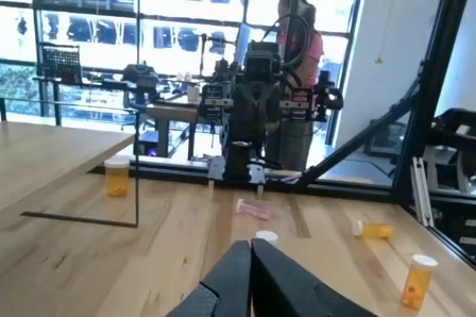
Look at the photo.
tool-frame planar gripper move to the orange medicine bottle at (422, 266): Right by 0.219 meters, down by 0.151 meters.
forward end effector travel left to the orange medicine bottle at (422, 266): 0.237 meters.
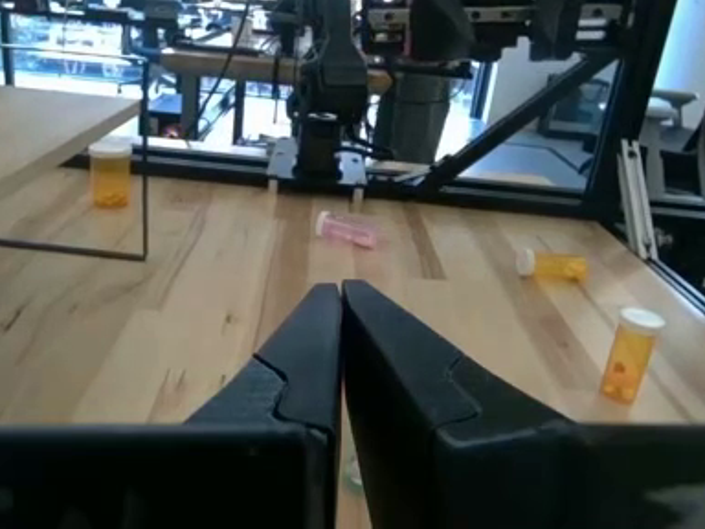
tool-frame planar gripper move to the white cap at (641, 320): Right by 0.223 meters, down by 0.148 meters.
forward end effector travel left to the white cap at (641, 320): 0.241 meters.
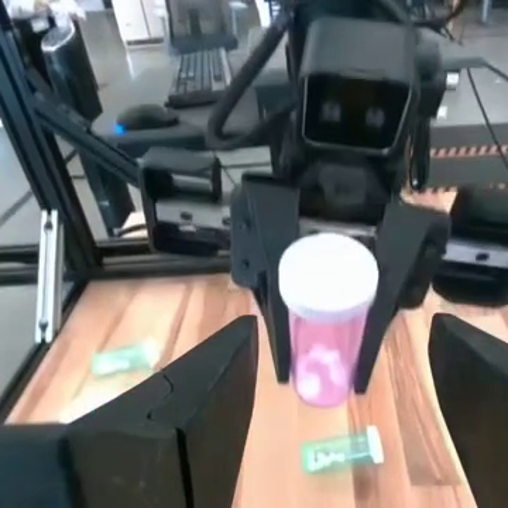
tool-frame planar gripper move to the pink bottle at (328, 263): Left by 0.004 meters, up by 0.011 meters.
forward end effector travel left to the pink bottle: 0.019 meters.
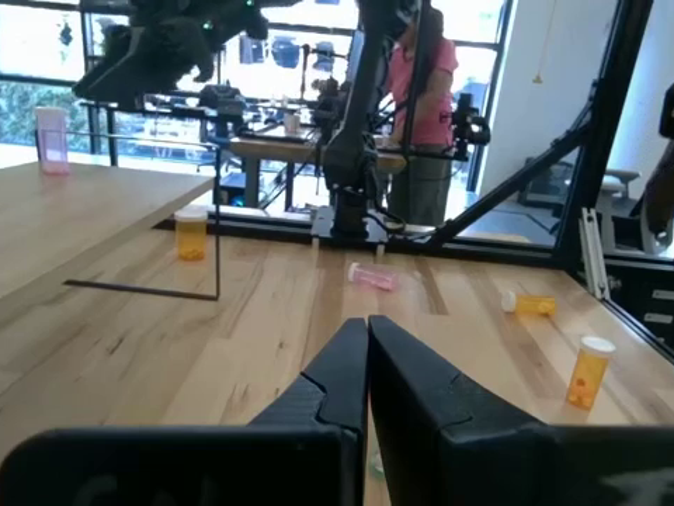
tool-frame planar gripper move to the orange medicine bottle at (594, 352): Right by 0.219 meters, down by 0.151 meters.
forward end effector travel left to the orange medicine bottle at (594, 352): 0.237 meters.
